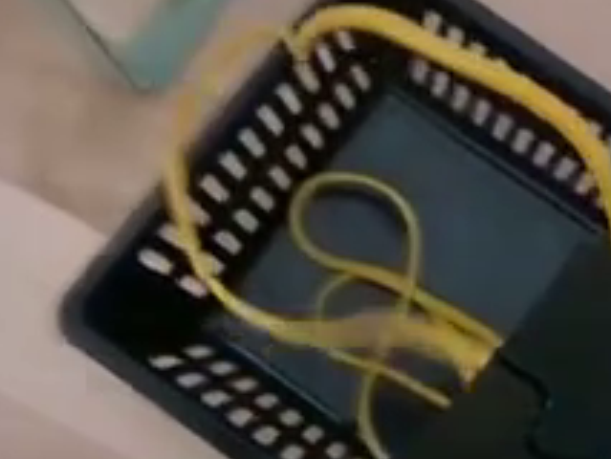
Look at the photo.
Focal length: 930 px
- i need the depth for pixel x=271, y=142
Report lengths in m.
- 0.234 meters.
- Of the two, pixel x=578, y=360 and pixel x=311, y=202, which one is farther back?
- Pixel x=311, y=202.
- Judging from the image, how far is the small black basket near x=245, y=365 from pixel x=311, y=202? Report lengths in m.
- 0.046 meters.
